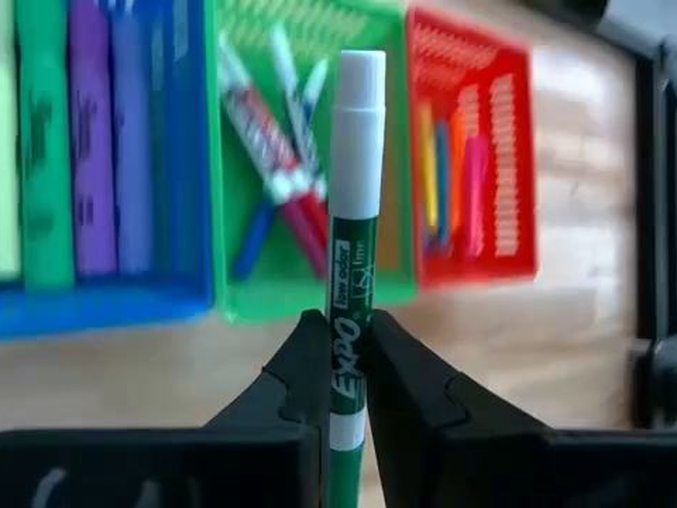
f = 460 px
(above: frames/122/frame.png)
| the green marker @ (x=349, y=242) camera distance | 3.5 inches. |
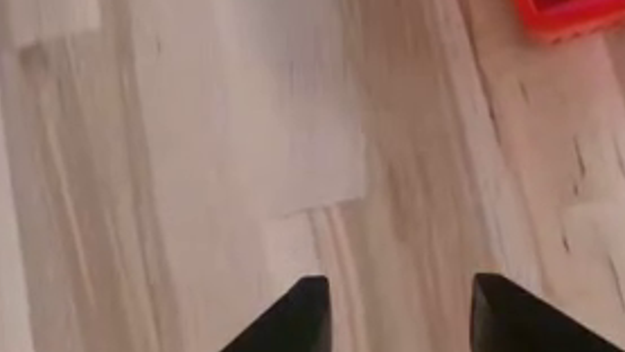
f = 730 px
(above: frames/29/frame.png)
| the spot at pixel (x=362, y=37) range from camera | 10.7 inches. |
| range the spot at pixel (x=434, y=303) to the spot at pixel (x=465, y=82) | 3.1 inches. |
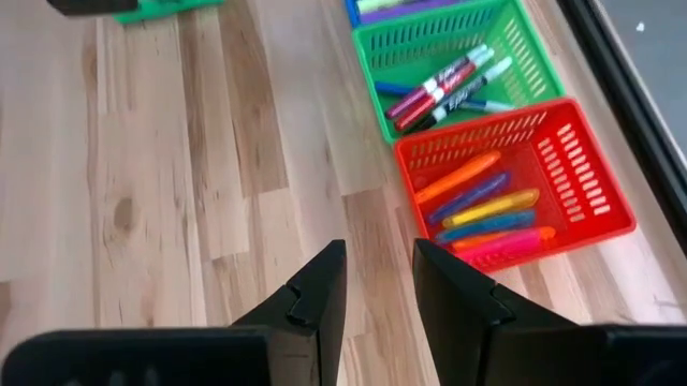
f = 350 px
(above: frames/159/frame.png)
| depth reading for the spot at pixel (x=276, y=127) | 13.4 inches. |
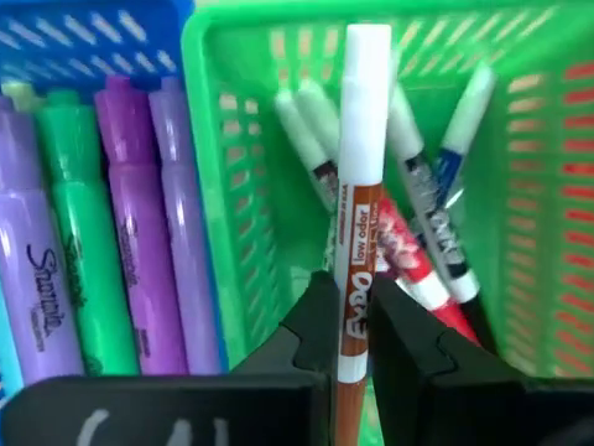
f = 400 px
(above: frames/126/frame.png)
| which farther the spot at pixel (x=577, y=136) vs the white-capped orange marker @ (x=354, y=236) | The spot at pixel (x=577, y=136). |
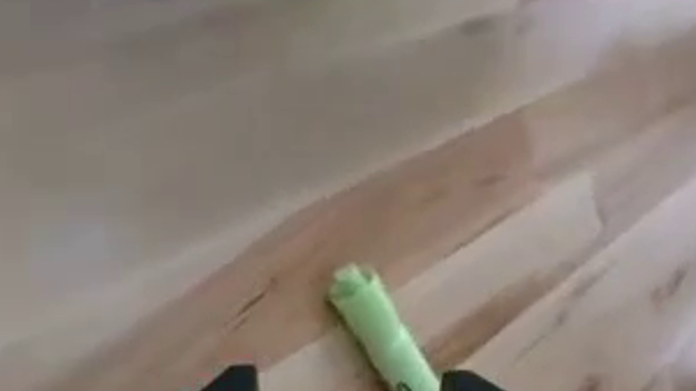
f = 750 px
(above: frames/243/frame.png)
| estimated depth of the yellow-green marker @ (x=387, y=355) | 10.4 inches. |
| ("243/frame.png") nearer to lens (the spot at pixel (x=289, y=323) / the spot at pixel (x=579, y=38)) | The spot at pixel (x=289, y=323). |
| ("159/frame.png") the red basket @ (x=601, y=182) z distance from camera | 10.6 inches. |
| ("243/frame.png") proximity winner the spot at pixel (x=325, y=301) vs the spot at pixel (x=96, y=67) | The spot at pixel (x=96, y=67). |
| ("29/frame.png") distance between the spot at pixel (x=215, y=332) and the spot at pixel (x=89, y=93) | 4.0 inches. |
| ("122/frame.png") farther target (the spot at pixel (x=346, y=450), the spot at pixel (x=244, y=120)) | The spot at pixel (x=244, y=120). |
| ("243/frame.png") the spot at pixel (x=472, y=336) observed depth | 12.7 inches. |
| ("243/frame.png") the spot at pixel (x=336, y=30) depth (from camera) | 11.0 inches. |
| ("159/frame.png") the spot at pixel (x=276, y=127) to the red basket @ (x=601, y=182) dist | 11.1 inches. |
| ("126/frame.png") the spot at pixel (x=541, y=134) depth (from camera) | 5.1 inches. |
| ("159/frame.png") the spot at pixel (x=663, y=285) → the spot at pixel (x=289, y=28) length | 16.7 inches. |
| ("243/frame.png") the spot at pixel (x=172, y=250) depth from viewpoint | 8.7 inches. |
